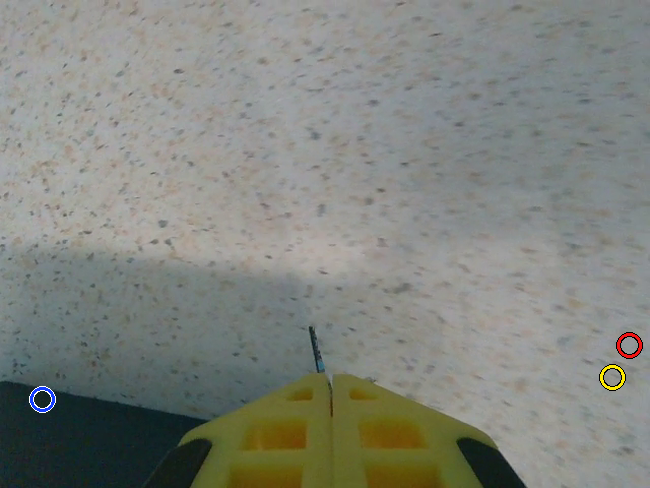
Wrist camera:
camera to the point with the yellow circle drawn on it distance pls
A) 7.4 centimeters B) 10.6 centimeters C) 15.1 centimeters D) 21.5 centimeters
C

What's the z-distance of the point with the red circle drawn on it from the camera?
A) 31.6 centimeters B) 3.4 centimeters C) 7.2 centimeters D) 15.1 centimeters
D

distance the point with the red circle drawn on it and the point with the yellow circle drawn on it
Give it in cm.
1.4 centimeters

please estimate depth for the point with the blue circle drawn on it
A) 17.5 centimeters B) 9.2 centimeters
A

